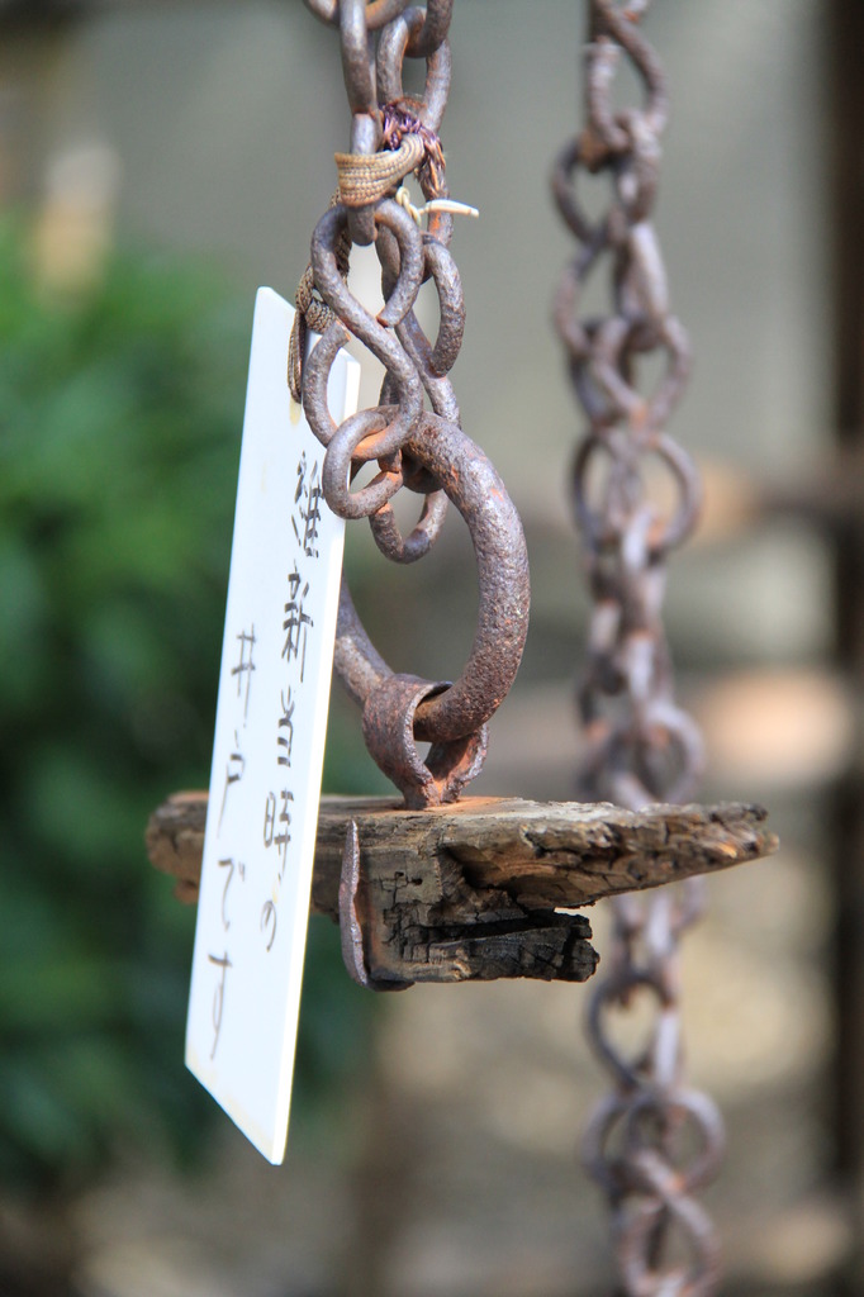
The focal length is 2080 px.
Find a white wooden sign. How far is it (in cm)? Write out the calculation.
Pixel: (270, 749)
Edge pixels: (245, 1131), (289, 308)
Apparent span = sqrt((289 - 245)^2 + (1131 - 308)^2) = 824 px
Real span: about 23.1 cm
Depth = focal length * real span / apparent span = 2080 * 23.1 / 824 = 58.3 cm
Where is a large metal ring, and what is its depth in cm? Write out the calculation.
Pixel: (493, 592)
Edge pixels: (438, 742), (478, 449)
Apparent span = sqrt((478 - 438)^2 + (742 - 449)^2) = 296 px
Real span: about 7.6 cm
Depth = focal length * real span / apparent span = 2080 * 7.6 / 296 = 53.4 cm
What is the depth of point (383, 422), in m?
0.535
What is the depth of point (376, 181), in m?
0.517
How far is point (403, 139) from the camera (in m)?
0.530
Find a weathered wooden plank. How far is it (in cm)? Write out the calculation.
Pixel: (484, 875)
Edge pixels: (157, 865), (774, 845)
Apparent span = sqrt((774 - 157)^2 + (865 - 845)^2) = 617 px
Real span: about 15.7 cm
Depth = focal length * real span / apparent span = 2080 * 15.7 / 617 = 52.9 cm
